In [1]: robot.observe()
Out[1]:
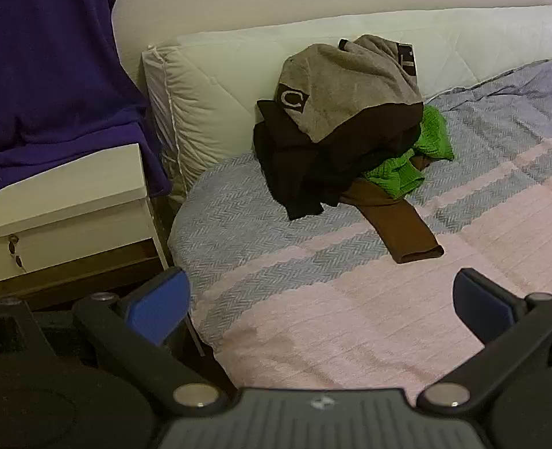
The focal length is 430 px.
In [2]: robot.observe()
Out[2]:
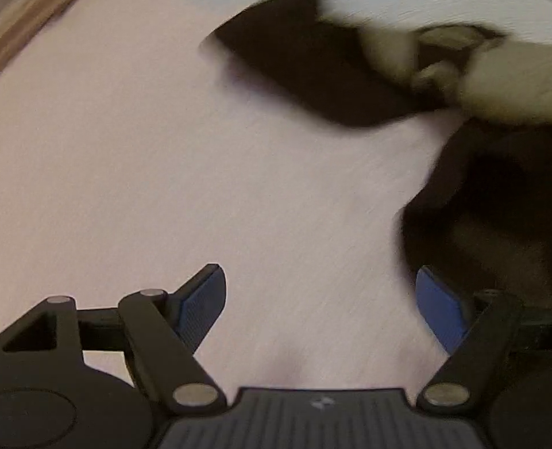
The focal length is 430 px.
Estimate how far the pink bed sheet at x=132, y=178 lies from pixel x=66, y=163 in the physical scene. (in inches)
3.1

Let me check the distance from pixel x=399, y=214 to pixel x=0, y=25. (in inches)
19.2

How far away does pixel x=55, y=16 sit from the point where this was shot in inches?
17.9

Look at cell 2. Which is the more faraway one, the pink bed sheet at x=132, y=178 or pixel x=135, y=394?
pink bed sheet at x=132, y=178

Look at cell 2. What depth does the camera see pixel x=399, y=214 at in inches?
11.1

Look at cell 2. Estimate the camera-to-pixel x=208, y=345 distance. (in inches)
10.6

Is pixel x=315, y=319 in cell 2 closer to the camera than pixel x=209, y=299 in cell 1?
yes

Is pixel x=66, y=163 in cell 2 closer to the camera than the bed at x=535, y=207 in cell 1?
yes

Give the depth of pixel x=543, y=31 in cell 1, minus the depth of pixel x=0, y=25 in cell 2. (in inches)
30.9

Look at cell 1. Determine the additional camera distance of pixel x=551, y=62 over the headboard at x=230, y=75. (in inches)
11.1

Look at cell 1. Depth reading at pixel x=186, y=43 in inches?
35.0

